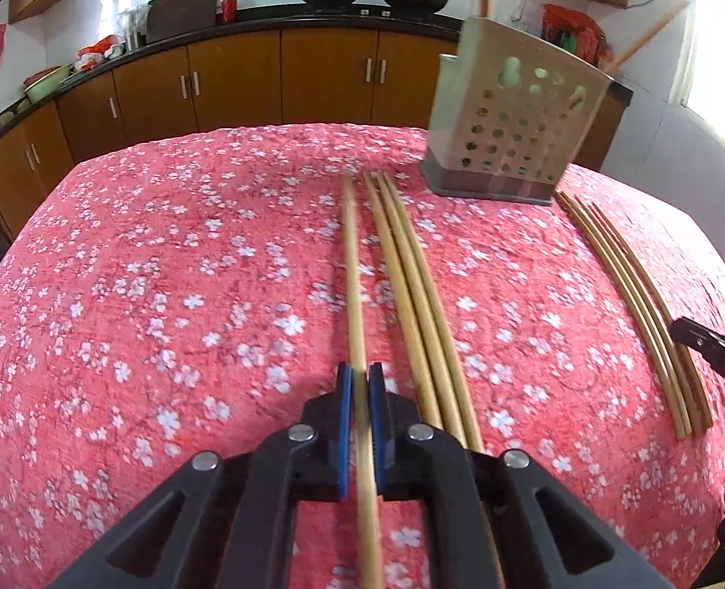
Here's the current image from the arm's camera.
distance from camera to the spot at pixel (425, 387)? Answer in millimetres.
about 125 millimetres

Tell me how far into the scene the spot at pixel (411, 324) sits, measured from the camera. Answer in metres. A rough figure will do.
about 0.14 metres

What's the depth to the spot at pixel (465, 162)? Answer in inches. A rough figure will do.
about 8 inches

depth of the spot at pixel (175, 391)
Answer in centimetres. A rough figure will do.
about 11 centimetres

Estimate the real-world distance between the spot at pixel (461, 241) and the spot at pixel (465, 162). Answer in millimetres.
about 69 millimetres

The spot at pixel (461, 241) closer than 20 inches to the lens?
yes

